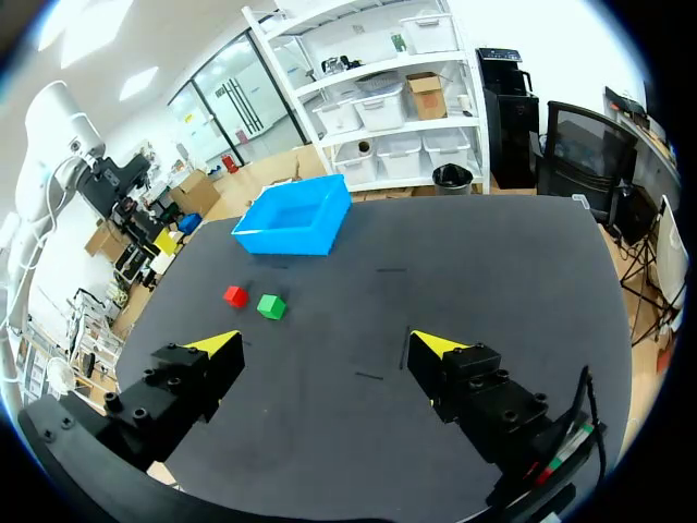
Check whether the distance from the camera to the spot at (441, 220) is below 20 inches. Answer: yes
Check whether the distance from the camera to the spot at (515, 141) is below 30 inches. Answer: no
Check whether the distance from the camera to the spot at (274, 170) is below 200 inches. Answer: yes
Check whether the distance from the camera to the spot at (199, 166) is below 400 inches. Answer: yes
Check whether the distance from the camera to the spot at (293, 130) is below 90 inches. Answer: no
